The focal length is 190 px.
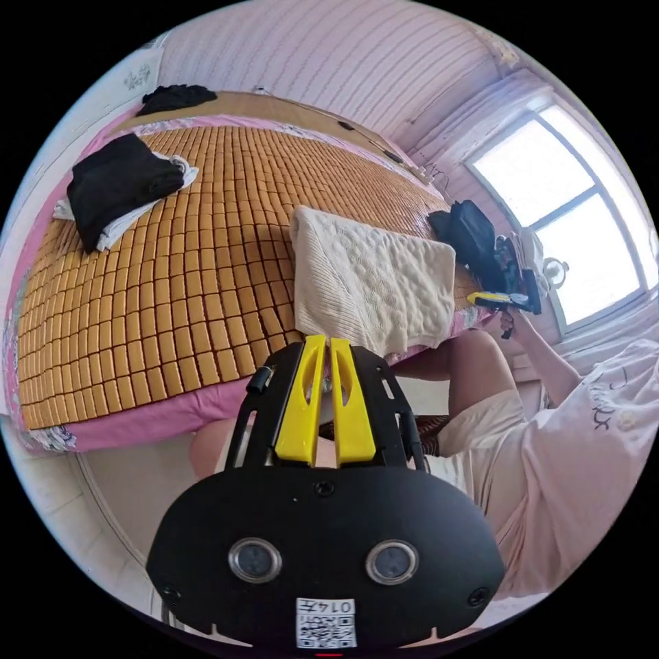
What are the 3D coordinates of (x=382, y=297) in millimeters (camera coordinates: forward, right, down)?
(376, 102, -78)

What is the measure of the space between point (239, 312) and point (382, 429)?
0.809ft

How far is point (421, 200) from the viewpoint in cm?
85.4

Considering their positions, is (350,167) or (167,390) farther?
(350,167)

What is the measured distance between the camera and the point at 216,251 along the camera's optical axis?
257 mm

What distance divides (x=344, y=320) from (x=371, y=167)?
0.886m

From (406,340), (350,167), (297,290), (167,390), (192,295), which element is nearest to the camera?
(167,390)

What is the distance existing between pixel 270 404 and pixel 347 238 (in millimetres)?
340

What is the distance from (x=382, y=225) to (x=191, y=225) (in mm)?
509

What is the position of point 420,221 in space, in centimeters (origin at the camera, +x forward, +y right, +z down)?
(70.3, 38.8, -50.1)

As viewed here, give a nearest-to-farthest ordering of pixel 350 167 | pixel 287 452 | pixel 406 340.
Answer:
1. pixel 287 452
2. pixel 406 340
3. pixel 350 167

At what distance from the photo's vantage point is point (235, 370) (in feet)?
0.749

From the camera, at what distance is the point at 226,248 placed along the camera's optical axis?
0.875ft

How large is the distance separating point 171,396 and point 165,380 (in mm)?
20

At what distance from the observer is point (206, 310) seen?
0.230 m

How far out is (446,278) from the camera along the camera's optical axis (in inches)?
19.84

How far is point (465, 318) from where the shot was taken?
62.6cm

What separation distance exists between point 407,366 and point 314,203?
0.651 metres

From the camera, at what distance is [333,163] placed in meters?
0.540

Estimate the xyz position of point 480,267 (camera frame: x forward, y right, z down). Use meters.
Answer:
(0.730, 0.715, -0.332)

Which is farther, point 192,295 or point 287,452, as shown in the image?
point 192,295

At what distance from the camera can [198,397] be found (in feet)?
0.626

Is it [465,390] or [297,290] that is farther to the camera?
[465,390]
